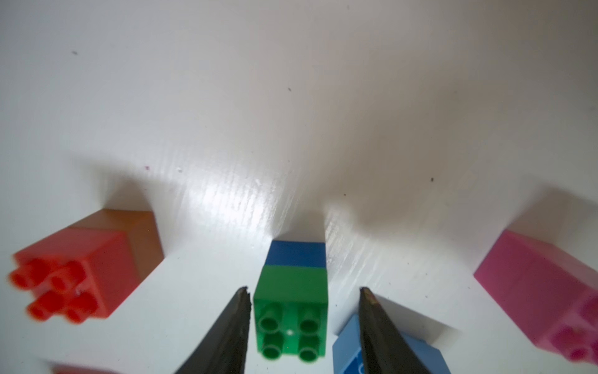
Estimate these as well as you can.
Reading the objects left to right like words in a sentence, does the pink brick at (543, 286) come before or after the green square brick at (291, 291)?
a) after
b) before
a)
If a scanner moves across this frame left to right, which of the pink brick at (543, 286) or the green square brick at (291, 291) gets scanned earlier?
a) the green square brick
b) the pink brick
a)
